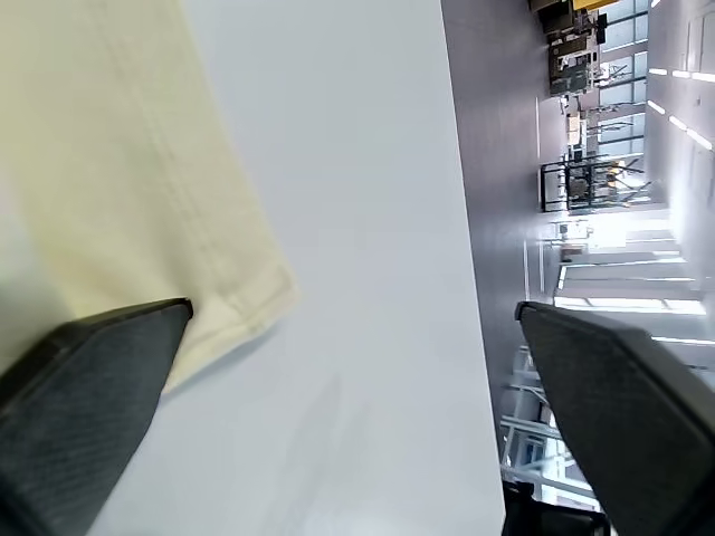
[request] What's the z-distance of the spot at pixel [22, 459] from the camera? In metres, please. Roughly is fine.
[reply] Roughly 0.05 metres
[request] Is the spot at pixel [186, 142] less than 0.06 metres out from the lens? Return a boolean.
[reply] False
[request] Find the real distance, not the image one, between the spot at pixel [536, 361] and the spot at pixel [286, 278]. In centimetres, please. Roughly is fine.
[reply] Roughly 8 centimetres
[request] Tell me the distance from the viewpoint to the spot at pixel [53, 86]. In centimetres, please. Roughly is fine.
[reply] Roughly 7 centimetres
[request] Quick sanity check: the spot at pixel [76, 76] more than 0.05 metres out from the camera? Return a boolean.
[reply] True
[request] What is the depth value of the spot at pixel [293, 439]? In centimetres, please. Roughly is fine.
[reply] Roughly 13 centimetres
